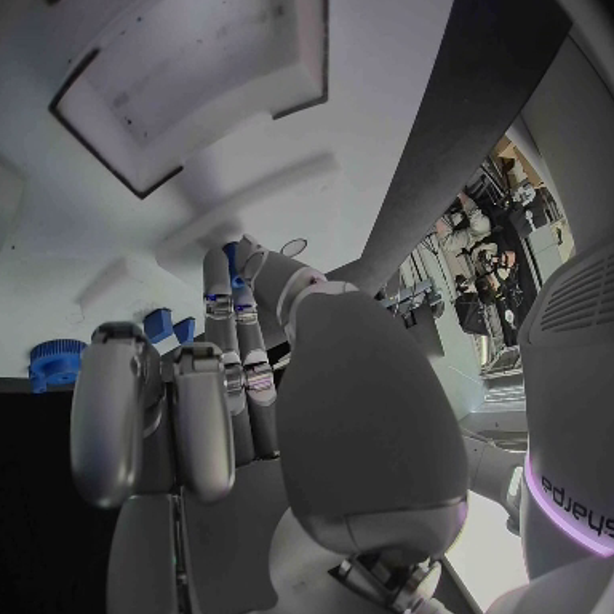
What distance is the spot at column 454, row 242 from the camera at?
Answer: ~233.7 cm
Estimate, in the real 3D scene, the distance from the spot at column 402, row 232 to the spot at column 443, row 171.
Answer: ~9.9 cm
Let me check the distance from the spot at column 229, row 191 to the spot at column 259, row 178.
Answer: ~1.6 cm
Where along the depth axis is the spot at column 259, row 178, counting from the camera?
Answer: ~10.1 cm
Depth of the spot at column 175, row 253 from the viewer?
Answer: ~10.9 cm
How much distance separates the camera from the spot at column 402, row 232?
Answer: ~26.5 cm
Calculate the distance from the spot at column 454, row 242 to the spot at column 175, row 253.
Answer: ~302.2 cm
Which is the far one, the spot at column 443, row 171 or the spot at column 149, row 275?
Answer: the spot at column 443, row 171
